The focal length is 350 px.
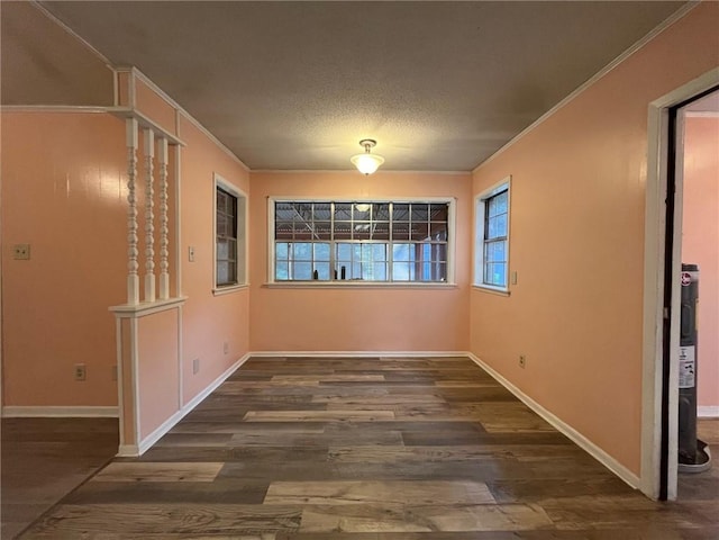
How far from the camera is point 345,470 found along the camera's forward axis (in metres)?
2.09

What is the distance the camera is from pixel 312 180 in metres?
4.61

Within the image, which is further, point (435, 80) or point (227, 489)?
point (435, 80)

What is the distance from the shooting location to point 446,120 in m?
2.96

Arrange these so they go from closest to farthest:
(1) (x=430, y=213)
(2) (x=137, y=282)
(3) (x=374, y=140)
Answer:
(2) (x=137, y=282), (3) (x=374, y=140), (1) (x=430, y=213)

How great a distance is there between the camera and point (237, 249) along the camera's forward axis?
447 cm

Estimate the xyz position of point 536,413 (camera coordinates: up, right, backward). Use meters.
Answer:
(-1.19, 1.47, -2.90)

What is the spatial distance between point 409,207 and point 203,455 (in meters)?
3.67

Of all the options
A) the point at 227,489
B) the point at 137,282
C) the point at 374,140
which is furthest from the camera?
the point at 374,140

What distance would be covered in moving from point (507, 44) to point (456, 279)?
10.2ft

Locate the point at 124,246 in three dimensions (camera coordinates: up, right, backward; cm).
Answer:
(19, -193, -286)

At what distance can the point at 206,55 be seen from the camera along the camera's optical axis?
205 cm

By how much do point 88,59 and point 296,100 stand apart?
4.14 ft

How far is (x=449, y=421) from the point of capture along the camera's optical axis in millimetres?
2766

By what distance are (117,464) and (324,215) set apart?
343 centimetres

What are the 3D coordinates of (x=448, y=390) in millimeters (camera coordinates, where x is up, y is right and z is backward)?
(-1186, 877, -3432)

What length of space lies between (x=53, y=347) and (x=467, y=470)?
3.30m

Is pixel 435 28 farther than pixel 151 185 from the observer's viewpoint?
No

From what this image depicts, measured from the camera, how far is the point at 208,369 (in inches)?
132

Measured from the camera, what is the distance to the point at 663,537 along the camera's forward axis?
1607mm

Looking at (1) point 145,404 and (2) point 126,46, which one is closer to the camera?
(2) point 126,46

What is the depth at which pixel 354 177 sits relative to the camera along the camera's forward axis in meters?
4.60

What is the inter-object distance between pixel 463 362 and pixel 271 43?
12.8ft
